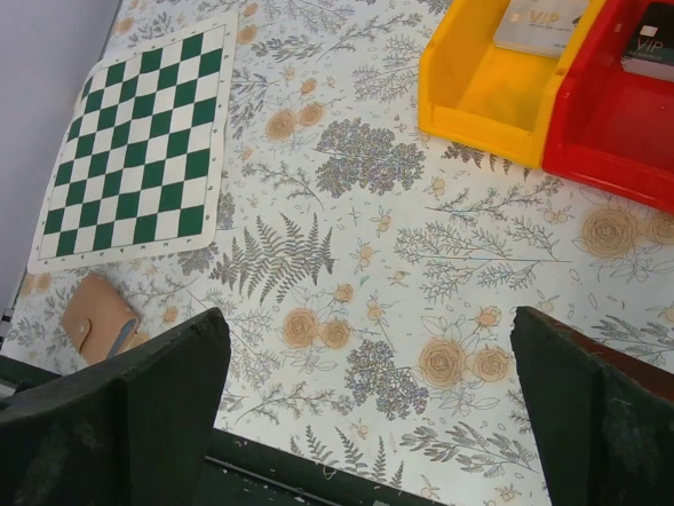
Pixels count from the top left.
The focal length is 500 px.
What is the distance between the camera and the point at column 509, row 93 (cm)? Tell me briefly.
Depth: 44.8 centimeters.

Who is nearer to the camera, the point at column 136, row 387 or the point at column 656, row 21? Tell me briefly.
Closer: the point at column 136, row 387

Depth of the point at column 476, row 13 from the viewer (cm)? Tell me briefly.
That's 43.1 centimeters.

Please report the distance between the lens and the point at column 152, row 60. I need it in cm. Tell me briefly.
Approximately 72.2 centimeters.

How far is the point at column 364, row 47 from me, looking through this camera (cm)? Tell me briefly.
About 54.9 centimeters from the camera.

